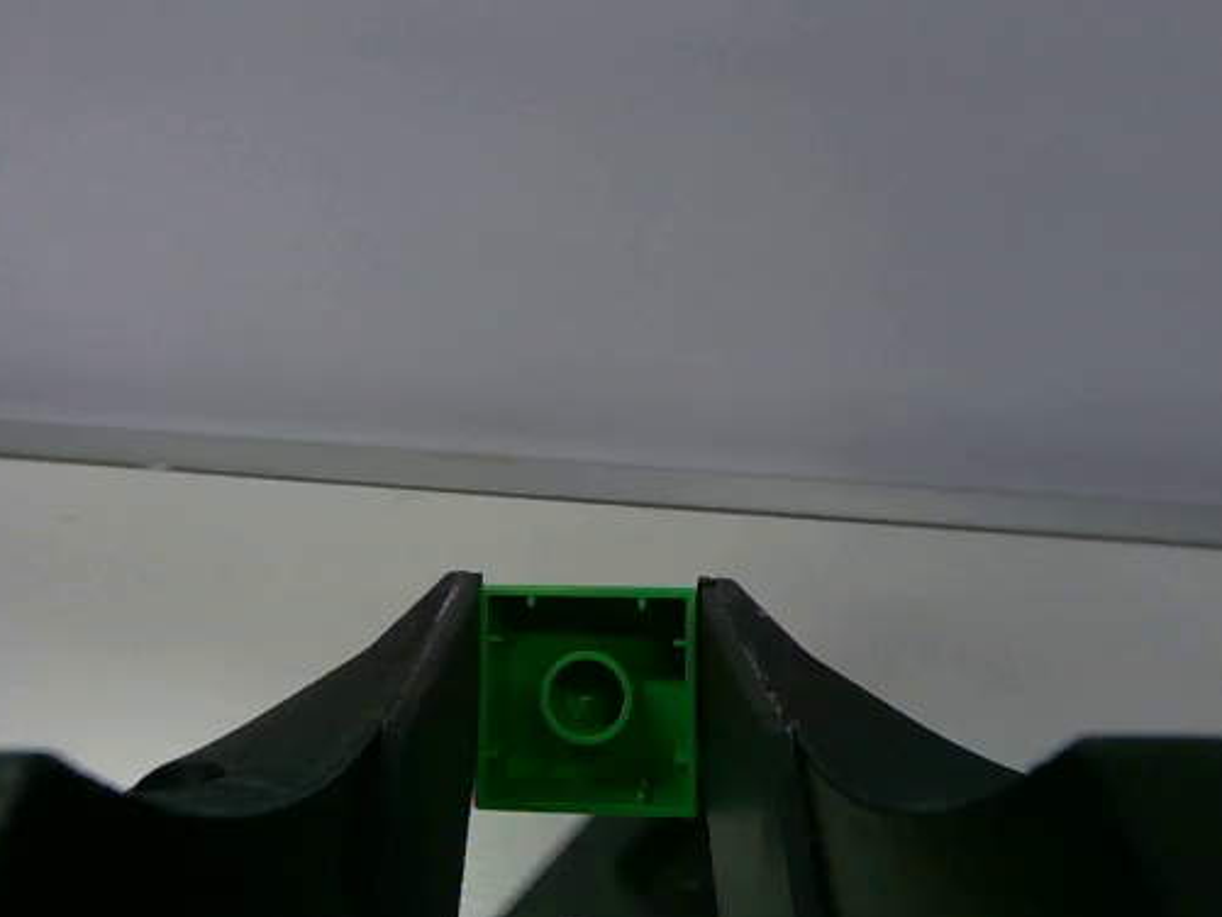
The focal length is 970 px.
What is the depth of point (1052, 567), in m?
0.455
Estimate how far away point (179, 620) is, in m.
0.457
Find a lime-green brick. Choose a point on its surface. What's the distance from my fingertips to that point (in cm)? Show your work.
Where the fingertips would meet: at (587, 596), depth ≈ 14.9 cm
Lime-green brick: at (586, 667), depth ≈ 13.7 cm
Ahead = object depth - fingertip depth = 13.7 - 14.9 = -1.2 cm
Right of the fingertips ≈ 0.0 cm
Down from the fingertips ≈ 0.8 cm
Straight-line distance = √(ahead² + right² + down²) = √((-1.2)² + 0.0² + 0.8²) = 1.4 cm
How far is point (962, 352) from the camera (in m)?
0.418
